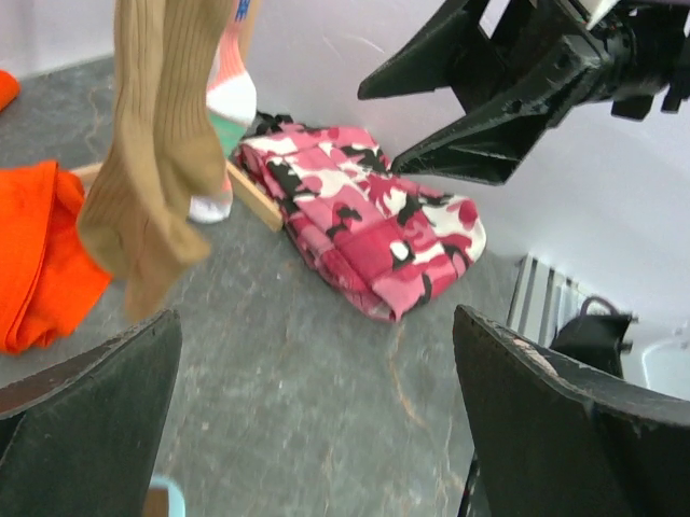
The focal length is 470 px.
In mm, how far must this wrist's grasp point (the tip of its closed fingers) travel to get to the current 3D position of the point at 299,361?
321

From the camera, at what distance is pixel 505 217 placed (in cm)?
72.8

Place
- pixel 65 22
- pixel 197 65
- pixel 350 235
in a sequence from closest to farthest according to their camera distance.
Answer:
pixel 197 65 < pixel 350 235 < pixel 65 22

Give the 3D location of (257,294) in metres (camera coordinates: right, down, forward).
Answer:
(-0.094, 0.039, 0.493)

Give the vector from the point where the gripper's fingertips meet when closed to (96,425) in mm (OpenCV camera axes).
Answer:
(-40, 14, -59)

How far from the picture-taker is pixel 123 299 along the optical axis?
1.409 ft

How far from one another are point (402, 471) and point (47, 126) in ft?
1.828

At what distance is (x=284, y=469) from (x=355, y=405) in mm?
95

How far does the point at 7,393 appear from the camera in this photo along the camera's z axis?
81 millimetres

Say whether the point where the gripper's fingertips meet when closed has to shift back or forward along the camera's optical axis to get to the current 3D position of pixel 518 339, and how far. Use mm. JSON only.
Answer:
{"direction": "back", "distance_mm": 34}

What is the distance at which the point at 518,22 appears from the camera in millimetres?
308

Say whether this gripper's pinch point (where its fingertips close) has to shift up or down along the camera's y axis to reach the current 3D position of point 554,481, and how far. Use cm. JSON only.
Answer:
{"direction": "down", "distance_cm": 2.2}

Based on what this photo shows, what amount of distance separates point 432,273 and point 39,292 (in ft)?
1.376

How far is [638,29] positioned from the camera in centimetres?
29.8

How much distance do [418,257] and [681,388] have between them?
29.2 centimetres

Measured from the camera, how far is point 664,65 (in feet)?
1.011

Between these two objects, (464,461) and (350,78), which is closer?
(464,461)

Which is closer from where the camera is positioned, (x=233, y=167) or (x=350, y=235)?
(x=350, y=235)

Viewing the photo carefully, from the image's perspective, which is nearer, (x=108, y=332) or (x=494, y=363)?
(x=494, y=363)

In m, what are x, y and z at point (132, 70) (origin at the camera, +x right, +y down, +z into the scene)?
(-0.103, -0.091, 0.220)

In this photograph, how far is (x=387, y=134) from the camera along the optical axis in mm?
728

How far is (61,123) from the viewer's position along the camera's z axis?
56.0cm

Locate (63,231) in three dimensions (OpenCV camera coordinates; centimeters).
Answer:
(-27.3, -2.7, 43.5)

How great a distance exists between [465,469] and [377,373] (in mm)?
120

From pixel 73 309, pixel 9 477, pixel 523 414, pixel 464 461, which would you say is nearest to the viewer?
pixel 9 477

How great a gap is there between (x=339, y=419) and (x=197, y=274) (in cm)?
20.6

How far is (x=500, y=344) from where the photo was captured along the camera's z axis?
0.111 m
